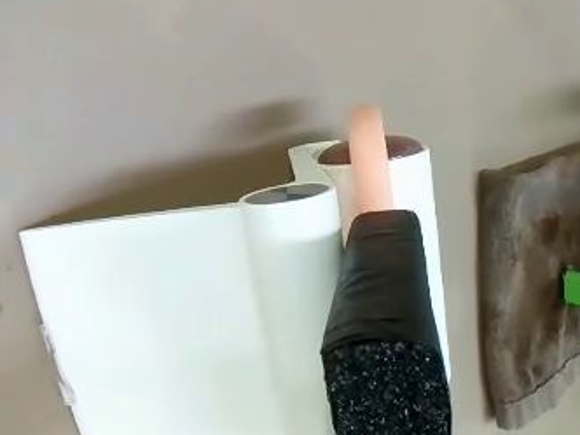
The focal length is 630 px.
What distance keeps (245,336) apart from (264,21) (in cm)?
13.6

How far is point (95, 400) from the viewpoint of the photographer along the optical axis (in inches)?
8.40

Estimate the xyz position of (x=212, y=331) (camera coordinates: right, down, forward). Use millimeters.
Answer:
(-24, 34, 190)

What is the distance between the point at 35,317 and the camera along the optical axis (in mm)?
211

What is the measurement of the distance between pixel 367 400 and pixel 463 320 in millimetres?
260

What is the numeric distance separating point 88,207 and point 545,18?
0.306m

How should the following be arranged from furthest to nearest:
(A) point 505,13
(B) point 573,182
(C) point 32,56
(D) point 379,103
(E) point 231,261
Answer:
(B) point 573,182 → (A) point 505,13 → (D) point 379,103 → (C) point 32,56 → (E) point 231,261

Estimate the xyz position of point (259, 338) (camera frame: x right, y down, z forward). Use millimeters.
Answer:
(-9, 35, 184)

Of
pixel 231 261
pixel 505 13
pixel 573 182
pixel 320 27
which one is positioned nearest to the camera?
pixel 231 261

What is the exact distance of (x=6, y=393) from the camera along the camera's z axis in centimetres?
20.5

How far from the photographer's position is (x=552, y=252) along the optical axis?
38.0cm

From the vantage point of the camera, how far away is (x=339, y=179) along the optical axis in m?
0.222

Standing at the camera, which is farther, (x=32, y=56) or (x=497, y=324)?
(x=497, y=324)

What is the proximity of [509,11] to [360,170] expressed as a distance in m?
0.206

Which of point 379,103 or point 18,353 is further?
point 379,103

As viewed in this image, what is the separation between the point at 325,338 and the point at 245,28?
6.86 inches

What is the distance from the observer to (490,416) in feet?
1.225

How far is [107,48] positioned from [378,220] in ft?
0.394

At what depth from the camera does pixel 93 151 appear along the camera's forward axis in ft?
0.724

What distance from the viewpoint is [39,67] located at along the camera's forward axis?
0.206 meters

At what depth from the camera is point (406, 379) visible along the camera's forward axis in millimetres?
103

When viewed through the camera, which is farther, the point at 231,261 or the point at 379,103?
the point at 379,103

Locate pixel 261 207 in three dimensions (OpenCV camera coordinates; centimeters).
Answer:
(-0.7, -0.3, 16.0)
